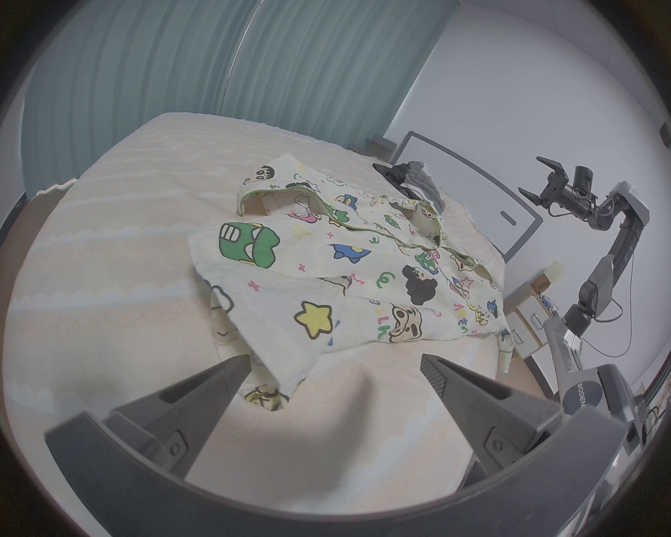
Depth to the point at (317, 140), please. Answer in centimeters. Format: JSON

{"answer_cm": 103.7}

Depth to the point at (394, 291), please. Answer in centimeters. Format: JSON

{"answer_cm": 19.5}

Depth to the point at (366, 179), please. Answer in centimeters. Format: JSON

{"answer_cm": 63.6}

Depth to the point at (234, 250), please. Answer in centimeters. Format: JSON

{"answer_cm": 12.0}

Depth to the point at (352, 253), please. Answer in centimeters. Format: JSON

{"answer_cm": 19.5}

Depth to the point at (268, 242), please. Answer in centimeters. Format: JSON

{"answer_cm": 14.0}

